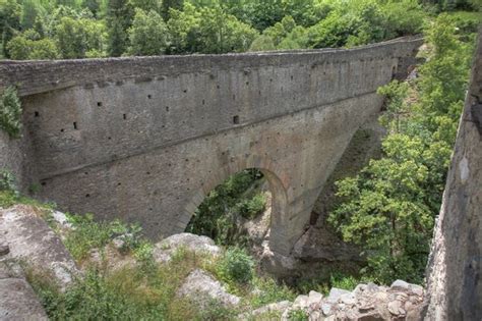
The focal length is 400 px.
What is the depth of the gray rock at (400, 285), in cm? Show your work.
Opposite edges: (390, 284), (408, 286)
Real span ≈ 26.6 cm
Span in the image = √((408 − 390)² + (286 − 284)²) = 18 px
Distance = focal length × real span / span in the image = 400 × 26.6 / 18 = 591.1 cm
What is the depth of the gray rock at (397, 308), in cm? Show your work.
Opposite edges: (387, 309), (404, 309)
Real span ≈ 21.9 cm
Span in the image = 404 − 387 = 17 px
Distance = focal length × real span / span in the image = 400 × 21.9 / 17 = 515.3 cm
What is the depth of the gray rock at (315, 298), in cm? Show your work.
Opposite edges: (308, 297), (323, 297)
Real span ≈ 23.3 cm
Span in the image = 323 − 308 = 15 px
Distance = focal length × real span / span in the image = 400 × 23.3 / 15 = 621.3 cm
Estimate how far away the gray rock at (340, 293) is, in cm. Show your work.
Opposite edges: (328, 292), (350, 292)
Real span ≈ 33.2 cm
Span in the image = 350 − 328 = 22 px
Distance = focal length × real span / span in the image = 400 × 33.2 / 22 = 603.6 cm
